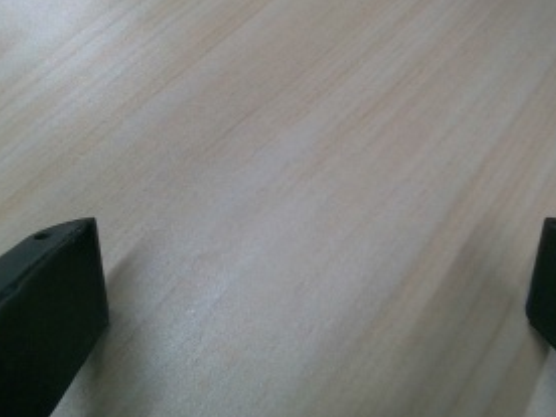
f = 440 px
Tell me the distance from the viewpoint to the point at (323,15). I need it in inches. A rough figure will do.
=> 6
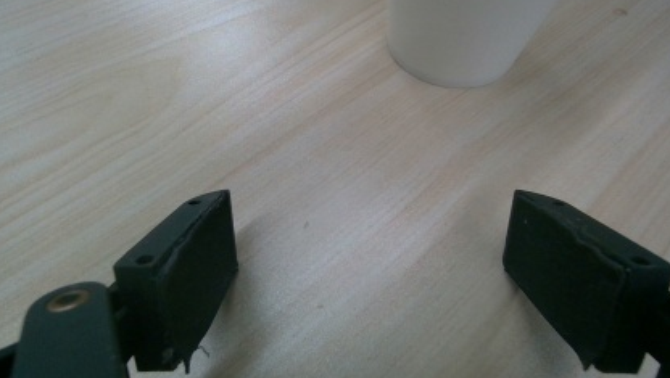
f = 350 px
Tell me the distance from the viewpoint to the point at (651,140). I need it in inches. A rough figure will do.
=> 5
